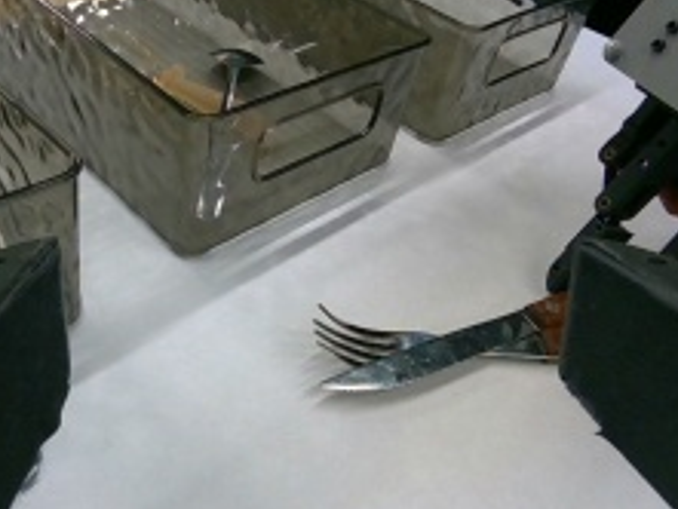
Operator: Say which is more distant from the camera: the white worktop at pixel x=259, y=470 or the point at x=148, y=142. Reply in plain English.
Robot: Checking the white worktop at pixel x=259, y=470 against the point at x=148, y=142, the farther from the camera turns out to be the point at x=148, y=142.
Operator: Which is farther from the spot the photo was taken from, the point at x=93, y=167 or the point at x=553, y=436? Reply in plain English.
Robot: For the point at x=93, y=167 versus the point at x=553, y=436, the deeper object is the point at x=93, y=167.
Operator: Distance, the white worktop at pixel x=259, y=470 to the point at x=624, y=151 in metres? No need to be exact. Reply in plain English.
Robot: Measured point to point, the white worktop at pixel x=259, y=470 and the point at x=624, y=151 are 0.21 m apart.
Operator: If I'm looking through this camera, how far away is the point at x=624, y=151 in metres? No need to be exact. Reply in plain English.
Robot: The distance between the camera and the point at x=624, y=151 comes out to 0.31 m.
